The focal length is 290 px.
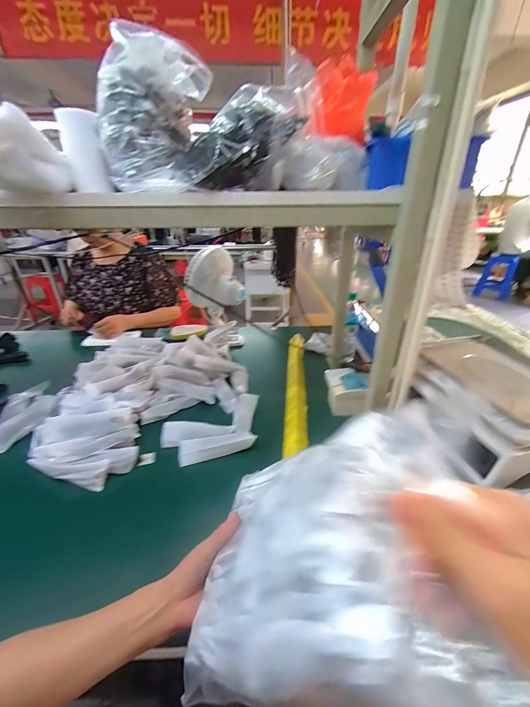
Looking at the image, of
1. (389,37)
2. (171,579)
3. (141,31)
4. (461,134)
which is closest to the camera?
(171,579)

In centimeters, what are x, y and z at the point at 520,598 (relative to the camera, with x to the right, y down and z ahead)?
(9.9, 9.5, 11.0)

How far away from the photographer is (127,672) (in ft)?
1.347

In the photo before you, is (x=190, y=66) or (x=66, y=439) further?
(x=66, y=439)

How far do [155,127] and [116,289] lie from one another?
3.052ft

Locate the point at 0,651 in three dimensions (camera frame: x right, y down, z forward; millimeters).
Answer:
(-250, 282, 277)

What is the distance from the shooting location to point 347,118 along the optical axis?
488mm

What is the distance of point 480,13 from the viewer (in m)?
0.342

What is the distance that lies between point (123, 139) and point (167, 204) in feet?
0.365

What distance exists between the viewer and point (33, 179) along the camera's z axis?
40.8cm

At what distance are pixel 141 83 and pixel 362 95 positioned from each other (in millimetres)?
331

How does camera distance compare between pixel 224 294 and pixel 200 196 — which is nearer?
pixel 200 196

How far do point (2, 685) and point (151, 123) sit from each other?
0.669 metres

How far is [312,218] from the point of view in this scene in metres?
0.467

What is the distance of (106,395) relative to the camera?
68.6 centimetres

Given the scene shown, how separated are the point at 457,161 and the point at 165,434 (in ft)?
2.270

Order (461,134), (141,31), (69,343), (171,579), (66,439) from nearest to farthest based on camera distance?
(171,579), (461,134), (141,31), (66,439), (69,343)

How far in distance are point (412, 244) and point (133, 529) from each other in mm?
886

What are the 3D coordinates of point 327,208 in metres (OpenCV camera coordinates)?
(0.097, -0.226, 0.459)

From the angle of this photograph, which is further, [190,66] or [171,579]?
[190,66]

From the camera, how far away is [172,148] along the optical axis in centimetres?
47.6

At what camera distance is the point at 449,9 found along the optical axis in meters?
0.351

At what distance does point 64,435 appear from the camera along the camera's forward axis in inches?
23.72
